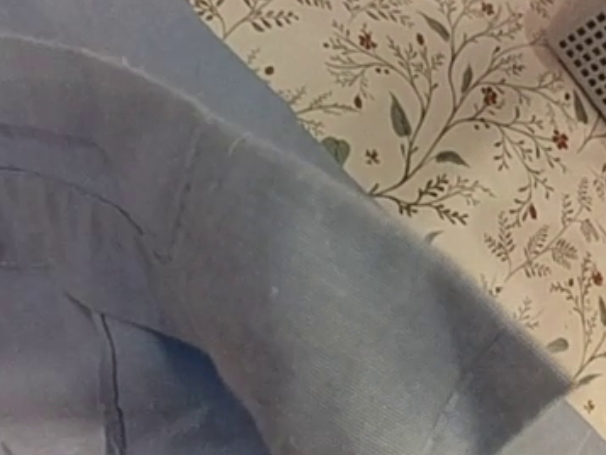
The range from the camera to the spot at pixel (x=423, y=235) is 14in.
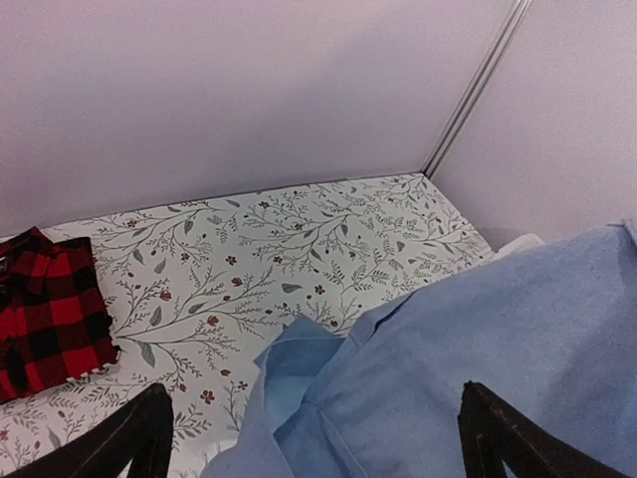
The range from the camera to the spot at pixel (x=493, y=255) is 29in.
